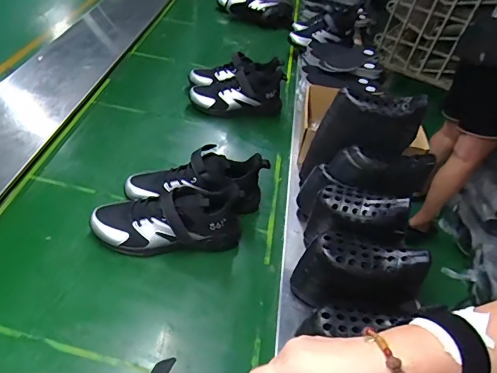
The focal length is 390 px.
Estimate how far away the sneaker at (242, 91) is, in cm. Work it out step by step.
Edges: (189, 92), (280, 90)
True size parallel to the image plane ~ 25.6 cm
Size in pixels = sqrt((280 - 189)**2 + (92 - 90)**2) = 91 px
Distance = focal length * true size / size in pixels = 390 * 25.6 / 91 = 109.7 cm
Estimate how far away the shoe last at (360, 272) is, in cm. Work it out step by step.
Edges: (297, 264), (420, 289)
True size parallel to the image plane ~ 19.0 cm
Size in pixels = sqrt((420 - 297)**2 + (289 - 264)**2) = 126 px
Distance = focal length * true size / size in pixels = 390 * 19.0 / 126 = 58.8 cm
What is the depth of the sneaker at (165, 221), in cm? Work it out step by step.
Edges: (89, 226), (237, 216)
True size parallel to the image plane ~ 27.7 cm
Size in pixels = sqrt((237 - 89)**2 + (226 - 216)**2) = 148 px
Distance = focal length * true size / size in pixels = 390 * 27.7 / 148 = 73.0 cm
